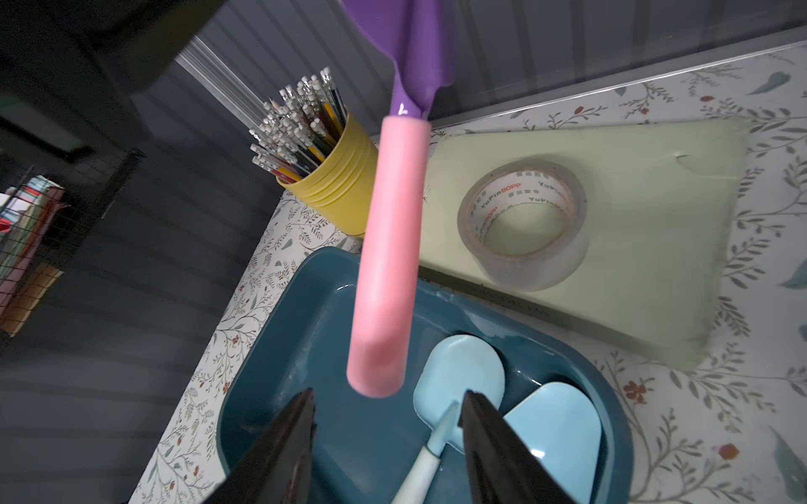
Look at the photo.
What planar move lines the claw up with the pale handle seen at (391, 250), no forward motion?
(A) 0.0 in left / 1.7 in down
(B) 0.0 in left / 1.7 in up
B
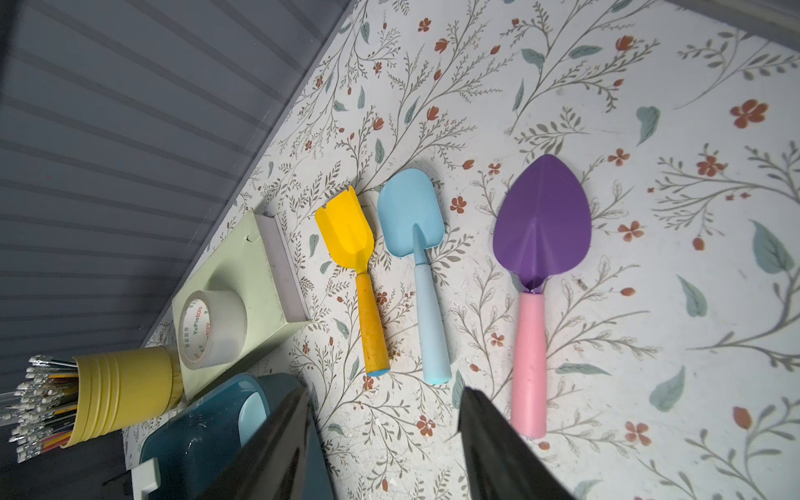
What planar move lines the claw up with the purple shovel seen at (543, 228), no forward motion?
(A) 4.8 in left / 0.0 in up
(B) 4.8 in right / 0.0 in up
B
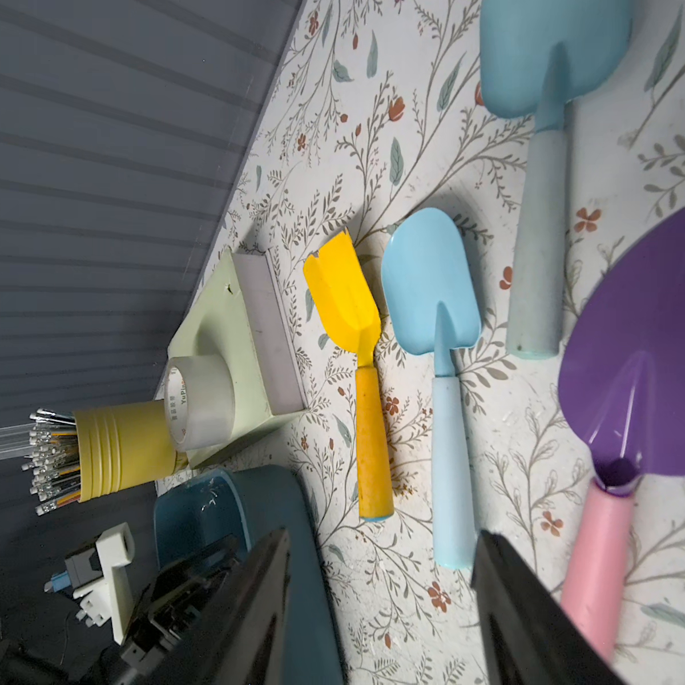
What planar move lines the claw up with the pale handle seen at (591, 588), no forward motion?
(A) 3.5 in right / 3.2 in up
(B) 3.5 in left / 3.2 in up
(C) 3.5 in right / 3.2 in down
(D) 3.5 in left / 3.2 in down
C
